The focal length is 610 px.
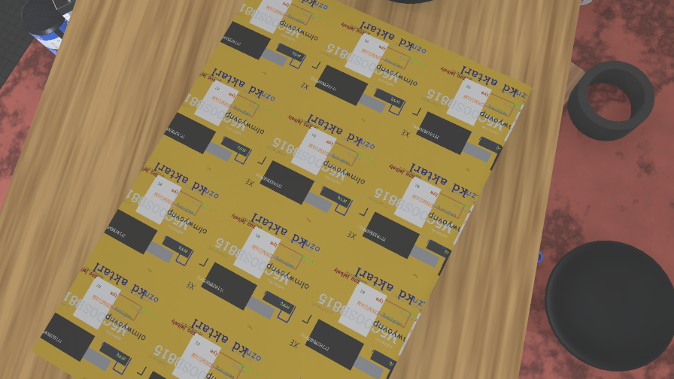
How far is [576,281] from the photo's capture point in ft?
2.67

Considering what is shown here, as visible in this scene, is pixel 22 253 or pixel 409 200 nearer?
pixel 409 200

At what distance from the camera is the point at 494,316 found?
0.31 m

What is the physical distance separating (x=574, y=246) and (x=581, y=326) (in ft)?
0.35

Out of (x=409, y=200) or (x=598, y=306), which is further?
(x=598, y=306)

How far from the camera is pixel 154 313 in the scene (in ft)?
0.98

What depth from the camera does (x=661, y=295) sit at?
782mm

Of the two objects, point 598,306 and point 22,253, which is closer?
point 22,253

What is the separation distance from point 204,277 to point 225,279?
0.01 meters

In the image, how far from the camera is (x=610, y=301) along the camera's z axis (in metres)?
0.81

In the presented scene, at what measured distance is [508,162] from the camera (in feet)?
1.06

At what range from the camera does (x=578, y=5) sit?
0.34 meters

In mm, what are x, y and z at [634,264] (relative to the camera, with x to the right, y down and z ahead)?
(390, 98, 798)

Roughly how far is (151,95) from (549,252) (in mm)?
640

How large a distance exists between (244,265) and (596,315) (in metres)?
0.65

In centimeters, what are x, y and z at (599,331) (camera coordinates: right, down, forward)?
(34.5, 18.6, 79.9)

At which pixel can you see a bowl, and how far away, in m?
(611, 305), 0.805 m

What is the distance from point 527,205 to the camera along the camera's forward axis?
317 millimetres
